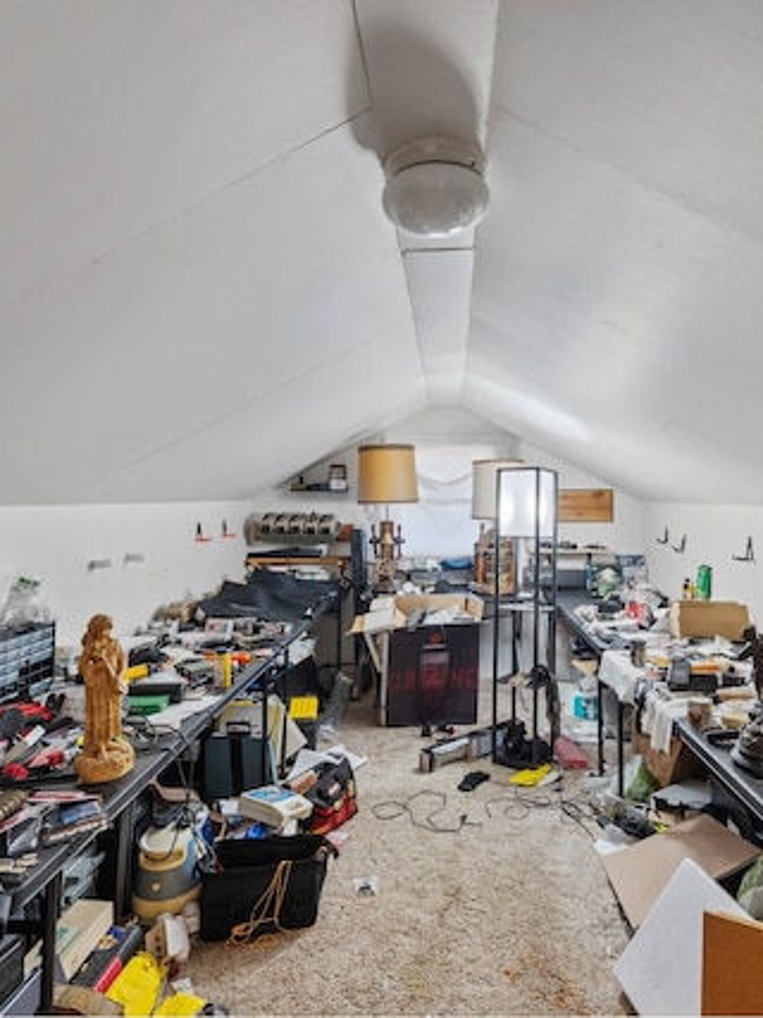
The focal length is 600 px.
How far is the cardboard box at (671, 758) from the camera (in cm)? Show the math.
Endpoints: (633, 733), (698, 776)
Physical span ≈ 34.8 cm
Span in pixels = √((698 − 633)² + (776 − 733)²) = 78 px
Depth = focal length × physical span ÷ span in pixels = 600 × 34.8 ÷ 78 = 267.7 cm
